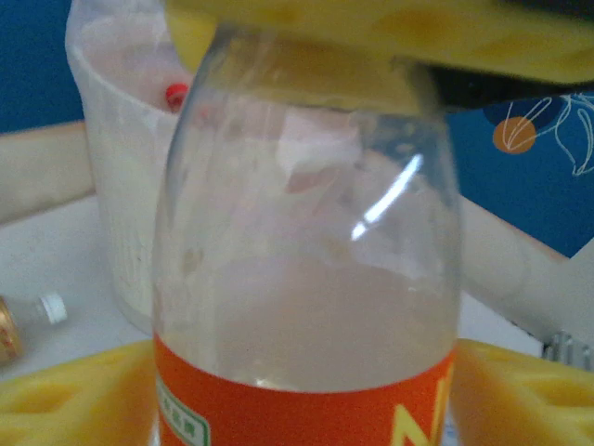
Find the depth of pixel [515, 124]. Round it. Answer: 58cm
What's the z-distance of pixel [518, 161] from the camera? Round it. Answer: 60cm
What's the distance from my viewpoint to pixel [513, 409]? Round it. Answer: 7cm
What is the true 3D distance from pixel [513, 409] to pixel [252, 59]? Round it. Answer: 9cm
